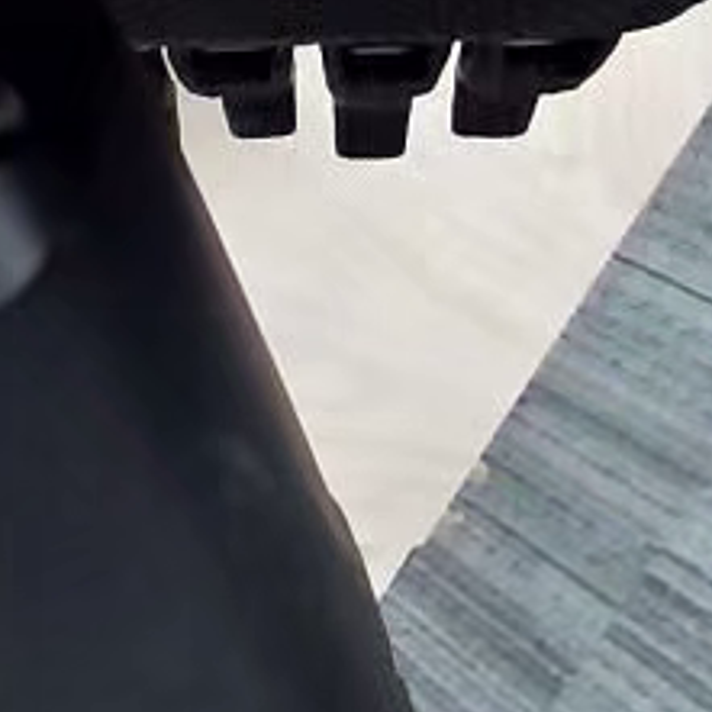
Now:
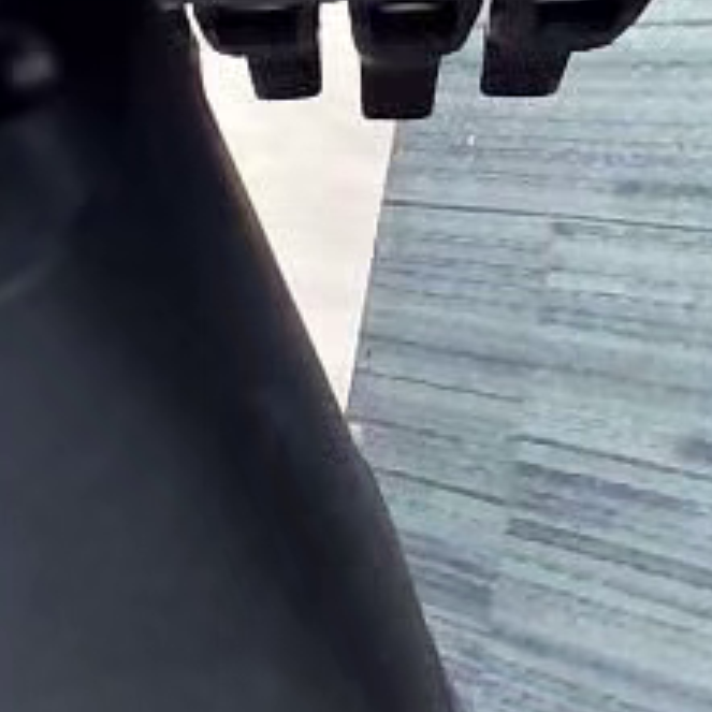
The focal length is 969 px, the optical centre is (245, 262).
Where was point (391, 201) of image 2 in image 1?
[619, 256]
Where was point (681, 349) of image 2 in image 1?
out of view
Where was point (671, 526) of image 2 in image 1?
out of view
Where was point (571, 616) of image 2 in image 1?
out of view
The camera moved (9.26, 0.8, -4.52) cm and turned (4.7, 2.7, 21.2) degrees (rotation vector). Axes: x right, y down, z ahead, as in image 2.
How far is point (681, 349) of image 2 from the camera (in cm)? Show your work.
In image 1: out of view, so can't triangulate
Estimated depth ≈ 56.5 cm
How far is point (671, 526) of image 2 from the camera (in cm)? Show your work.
In image 1: out of view, so can't triangulate
Estimated depth ≈ 56.0 cm
